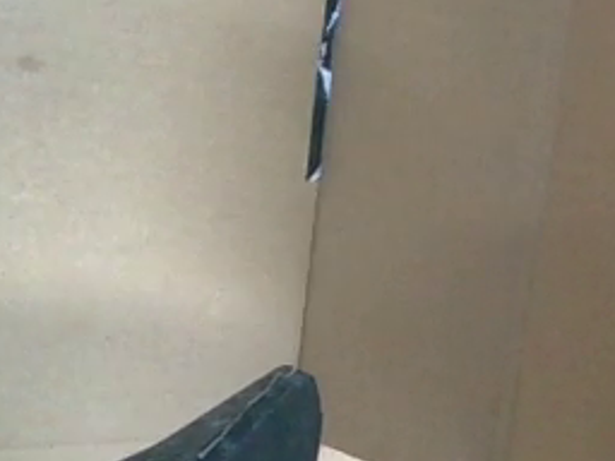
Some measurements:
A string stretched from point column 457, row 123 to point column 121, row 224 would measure 7.4 cm.
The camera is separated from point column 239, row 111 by 23.8 cm.
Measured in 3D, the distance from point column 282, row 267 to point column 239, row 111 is 3.7 cm.
